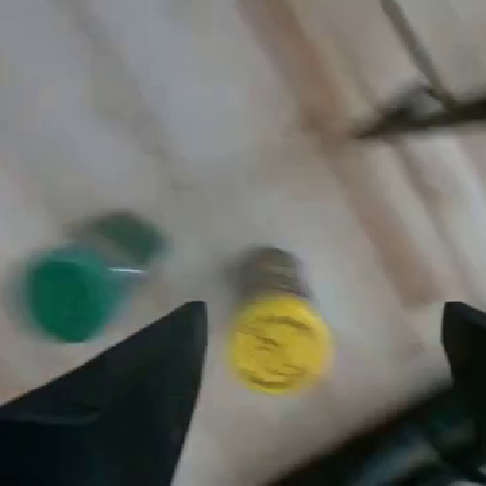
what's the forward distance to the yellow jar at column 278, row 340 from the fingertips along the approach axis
Approximately 0.078 m.
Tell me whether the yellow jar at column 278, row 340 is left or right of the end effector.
Going by the photo, left.
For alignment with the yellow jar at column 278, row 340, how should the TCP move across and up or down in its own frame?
Move the gripper 0.014 m to the left and 0.056 m down.
